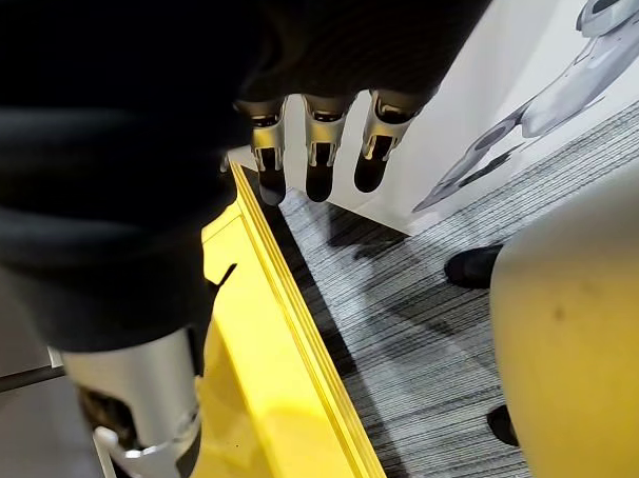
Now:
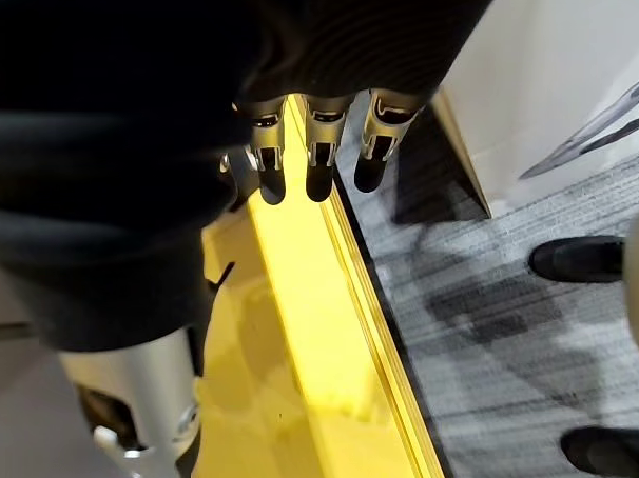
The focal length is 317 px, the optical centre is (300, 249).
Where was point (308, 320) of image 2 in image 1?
[252, 352]
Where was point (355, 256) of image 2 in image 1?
[289, 286]
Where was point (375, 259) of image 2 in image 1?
[318, 280]
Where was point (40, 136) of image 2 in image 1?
on the gripper
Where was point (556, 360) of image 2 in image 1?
[479, 357]
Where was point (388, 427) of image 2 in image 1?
[333, 444]
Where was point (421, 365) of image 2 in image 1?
[369, 375]
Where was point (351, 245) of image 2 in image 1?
[286, 277]
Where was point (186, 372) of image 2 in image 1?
on the gripper
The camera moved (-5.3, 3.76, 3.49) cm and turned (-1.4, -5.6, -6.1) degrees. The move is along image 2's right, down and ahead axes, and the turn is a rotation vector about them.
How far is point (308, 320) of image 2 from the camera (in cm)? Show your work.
In image 1: (252, 352)
Lens distortion: small
With the camera's turn undone = (252, 352) rotated by (1.4, 5.6, 6.1) degrees = (273, 338)
Disparity in x = 273 - 308 = -35 px
Pixels from centre = 273 - 300 = -27 px
Depth = (focal length * move right - pixels from centre * move ahead) / disparity = (317 * (-5.3) - (-27) * 3.49) / (-35) = (-1680.1 - (-94.23)) / (-35) = -1585.87 / (-35) = 45.3 cm
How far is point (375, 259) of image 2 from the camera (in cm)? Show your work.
In image 1: (318, 280)
Lens distortion: small
With the camera's turn undone = (318, 280) rotated by (1.4, 5.6, 6.1) degrees = (346, 276)
Disparity in x = 346 - 375 = -29 px
Pixels from centre = 346 - 300 = 46 px
Depth = (focal length * move right - pixels from centre * move ahead) / disparity = (317 * (-5.3) - 46 * 3.49) / (-29) = (-1680.1 - 160.54) / (-29) = -1840.64 / (-29) = 63.5 cm
